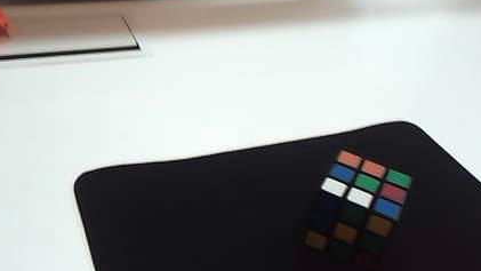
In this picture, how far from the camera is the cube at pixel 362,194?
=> 37.6 cm
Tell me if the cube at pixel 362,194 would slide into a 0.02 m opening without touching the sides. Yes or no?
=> No
